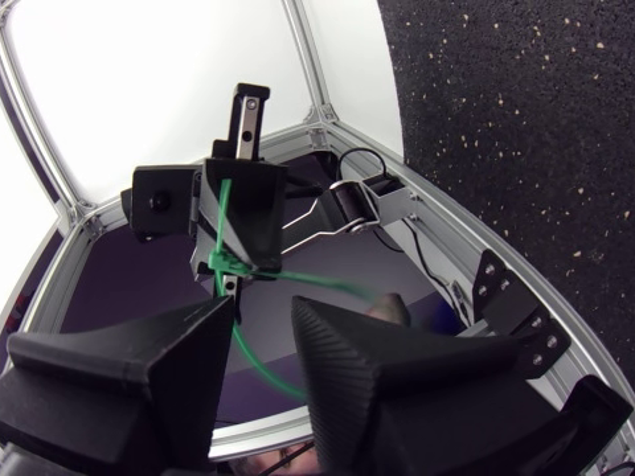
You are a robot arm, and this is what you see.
(1) What is the depth value of the point at [200, 214], in metres? Return JSON.
Solution: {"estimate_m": 0.17}
(2) Is the point at [422, 213] more in the foreground than the point at [423, 254]? Return JSON.
Solution: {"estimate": true}
(3) What's the depth to the point at [503, 90], in metres? Return JSON.
Solution: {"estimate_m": 0.23}
(4) Ranking the point at [58, 60] and the point at [163, 232] by distance from the camera, which comes out farther? Return JSON.
Solution: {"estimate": "point at [58, 60]"}
(5) What's the z-distance of the point at [179, 258] from the camera, in metres? Return JSON.
Solution: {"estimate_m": 1.69}
(6) Kindly provide the distance between the point at [58, 60] and the point at [423, 254]. (in metres) Return JSON.
Solution: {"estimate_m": 0.97}
